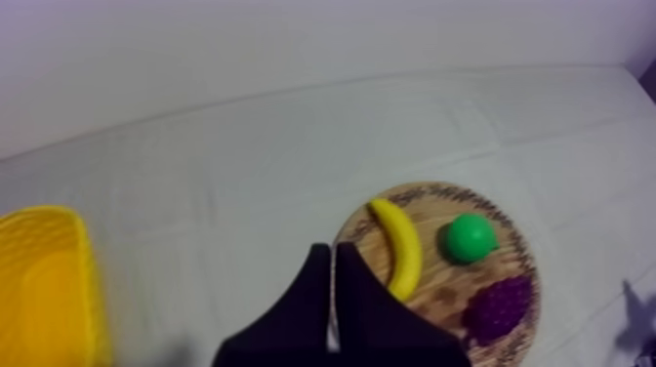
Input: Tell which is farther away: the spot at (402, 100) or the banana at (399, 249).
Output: The spot at (402, 100)
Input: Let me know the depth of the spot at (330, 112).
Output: 0.649 m
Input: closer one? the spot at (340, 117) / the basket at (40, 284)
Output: The basket at (40, 284)
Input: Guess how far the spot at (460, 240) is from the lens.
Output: 0.496 m
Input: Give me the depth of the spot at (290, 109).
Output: 0.639 m
